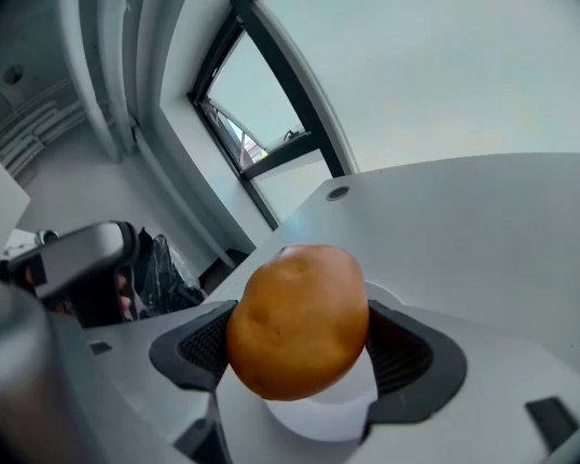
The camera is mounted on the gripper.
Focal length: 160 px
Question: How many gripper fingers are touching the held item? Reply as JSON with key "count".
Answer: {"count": 2}

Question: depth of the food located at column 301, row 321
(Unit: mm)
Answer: About 73 mm.

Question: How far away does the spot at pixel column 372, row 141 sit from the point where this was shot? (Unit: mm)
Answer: About 631 mm.

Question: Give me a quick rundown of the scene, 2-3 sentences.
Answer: A black gripper is holding a lumpy orange-brown item, possibly a potato, above a white plate on a pale tabletop. Pale walls and pipes are visible in the background, and there's a black plastic bag off to the left.

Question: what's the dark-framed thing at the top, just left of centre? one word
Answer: window

